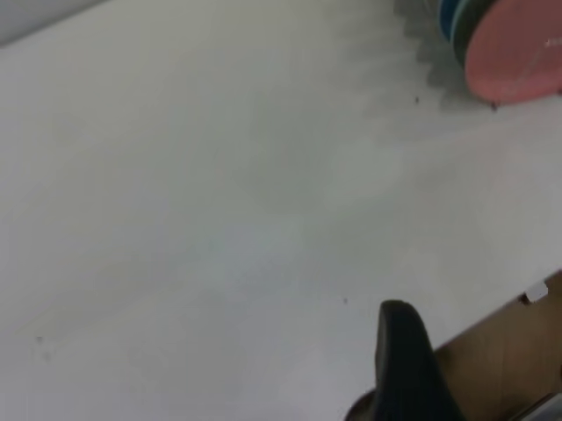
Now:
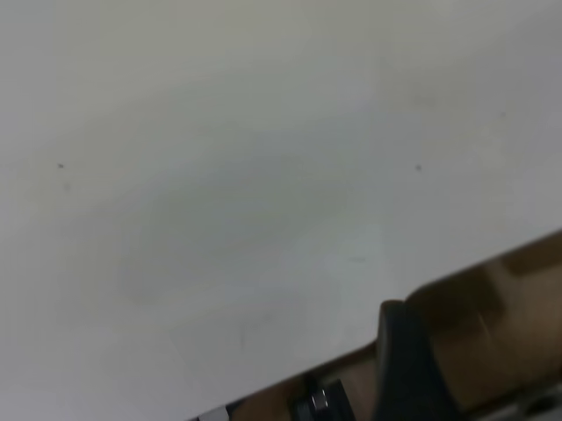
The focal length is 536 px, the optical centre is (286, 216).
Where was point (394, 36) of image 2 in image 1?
[306, 187]
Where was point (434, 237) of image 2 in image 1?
[362, 355]
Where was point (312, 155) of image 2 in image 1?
[252, 298]
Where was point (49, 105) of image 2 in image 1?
[18, 287]
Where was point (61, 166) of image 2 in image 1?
[34, 341]
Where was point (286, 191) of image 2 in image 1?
[235, 334]
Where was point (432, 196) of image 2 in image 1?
[355, 320]
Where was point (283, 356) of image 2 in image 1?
out of view
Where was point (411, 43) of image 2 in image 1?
[320, 191]
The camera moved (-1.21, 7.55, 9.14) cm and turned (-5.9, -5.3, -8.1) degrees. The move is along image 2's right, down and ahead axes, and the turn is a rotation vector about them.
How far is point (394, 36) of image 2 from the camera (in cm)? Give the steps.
Match in image 1: (306, 187)
Lens distortion: small
Corrected for the turn = (306, 187) rotated by (5.9, 5.3, 8.1) degrees = (364, 138)
Disparity in y = 138 − 36 = 102 px
Pixels from centre = 138 − 216 = -78 px
Depth = (focal length × move down − pixels from centre × move ahead) / disparity = (536 × 7.55 − (-78) × 9.14) / 102 = (4046.8 − (-712.92)) / 102 = 4759.72 / 102 = 46.7 cm
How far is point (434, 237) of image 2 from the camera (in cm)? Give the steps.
Match in image 1: (362, 355)
Lens distortion: small
Corrected for the turn = (362, 355) rotated by (5.9, 5.3, 8.1) degrees = (394, 312)
Disparity in y = 312 − 237 = 75 px
Pixels from centre = 312 − 216 = 96 px
Depth = (focal length × move down − pixels from centre × move ahead) / disparity = (536 × 7.55 − 96 × 9.14) / 75 = (4046.8 − 877.44) / 75 = 3169.36 / 75 = 42.3 cm
